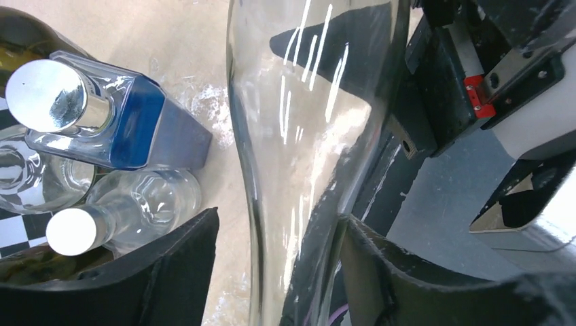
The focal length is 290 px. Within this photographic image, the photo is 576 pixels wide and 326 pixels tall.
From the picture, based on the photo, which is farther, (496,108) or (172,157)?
(172,157)

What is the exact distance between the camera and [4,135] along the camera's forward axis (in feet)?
0.881

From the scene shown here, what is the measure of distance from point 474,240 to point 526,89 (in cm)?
47.2

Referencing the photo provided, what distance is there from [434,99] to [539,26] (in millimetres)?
85

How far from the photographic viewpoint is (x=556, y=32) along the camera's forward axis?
0.074 meters

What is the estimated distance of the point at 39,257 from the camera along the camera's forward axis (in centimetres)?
25.8

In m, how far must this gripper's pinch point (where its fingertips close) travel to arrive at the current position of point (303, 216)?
0.042

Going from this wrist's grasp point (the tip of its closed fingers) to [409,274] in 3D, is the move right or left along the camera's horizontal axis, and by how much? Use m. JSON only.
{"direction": "right", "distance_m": 0.036}

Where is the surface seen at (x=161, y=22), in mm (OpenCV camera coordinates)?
(-197, -215, 435)

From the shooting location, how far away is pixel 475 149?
49.6 cm

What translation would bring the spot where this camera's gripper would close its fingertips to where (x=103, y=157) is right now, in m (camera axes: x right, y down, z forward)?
(-0.101, -0.029, 0.019)

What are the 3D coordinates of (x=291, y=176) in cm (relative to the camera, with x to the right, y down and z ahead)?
(0.0, 0.4, 10.8)

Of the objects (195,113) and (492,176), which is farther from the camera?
(492,176)

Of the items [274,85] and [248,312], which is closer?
[274,85]

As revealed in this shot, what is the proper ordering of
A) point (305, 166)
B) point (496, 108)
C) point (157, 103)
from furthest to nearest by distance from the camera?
point (157, 103), point (496, 108), point (305, 166)

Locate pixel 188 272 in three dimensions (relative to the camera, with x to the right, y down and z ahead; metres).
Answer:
(-0.037, 0.038, 0.103)

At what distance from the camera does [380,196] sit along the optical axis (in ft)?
1.546

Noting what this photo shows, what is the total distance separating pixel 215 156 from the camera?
17.51 inches

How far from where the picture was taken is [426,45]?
150mm

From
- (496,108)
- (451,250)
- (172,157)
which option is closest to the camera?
(496,108)

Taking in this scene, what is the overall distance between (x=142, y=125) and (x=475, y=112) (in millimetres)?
185

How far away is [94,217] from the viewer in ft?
0.660

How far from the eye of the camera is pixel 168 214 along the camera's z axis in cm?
30.1

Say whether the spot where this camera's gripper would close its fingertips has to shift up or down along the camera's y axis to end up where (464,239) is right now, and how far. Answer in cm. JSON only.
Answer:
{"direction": "down", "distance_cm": 10.1}

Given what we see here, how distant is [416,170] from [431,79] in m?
0.355

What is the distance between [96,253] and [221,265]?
0.175 metres

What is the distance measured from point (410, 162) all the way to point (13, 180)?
0.494 metres
